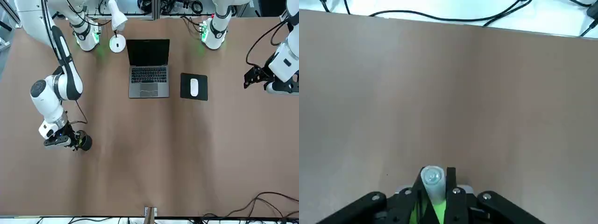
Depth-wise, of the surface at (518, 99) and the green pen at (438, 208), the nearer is the green pen at (438, 208).
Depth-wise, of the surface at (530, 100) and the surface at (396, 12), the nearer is the surface at (530, 100).
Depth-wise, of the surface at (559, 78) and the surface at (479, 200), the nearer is the surface at (479, 200).
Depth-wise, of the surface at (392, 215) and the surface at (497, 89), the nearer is the surface at (392, 215).
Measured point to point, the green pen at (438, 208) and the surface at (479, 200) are 44mm apart.
